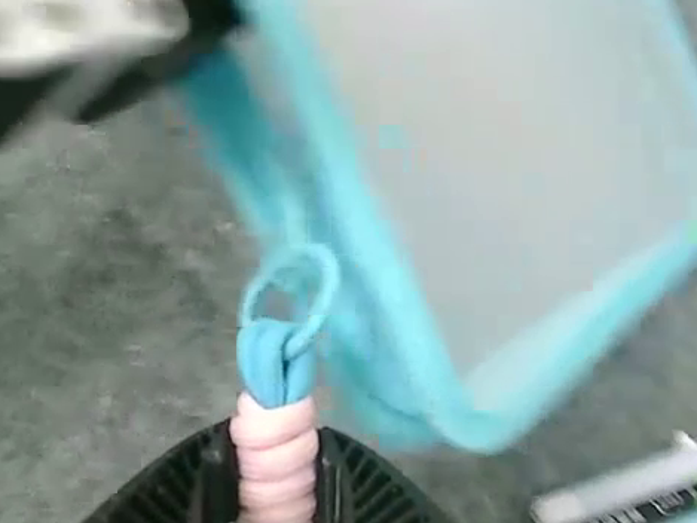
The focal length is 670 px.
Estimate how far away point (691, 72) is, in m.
0.28
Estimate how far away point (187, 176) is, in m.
0.24
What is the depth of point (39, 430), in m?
0.22
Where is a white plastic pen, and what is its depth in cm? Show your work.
Location: (672, 468)
Edges: (654, 455), (666, 490)
Size in pixels = √((666 − 654)² + (490 − 455)²) = 37 px
Physical size ≈ 1.4 cm
Depth = focal length × physical size ÷ size in pixels = 670 × 1.4 ÷ 37 = 25.4 cm
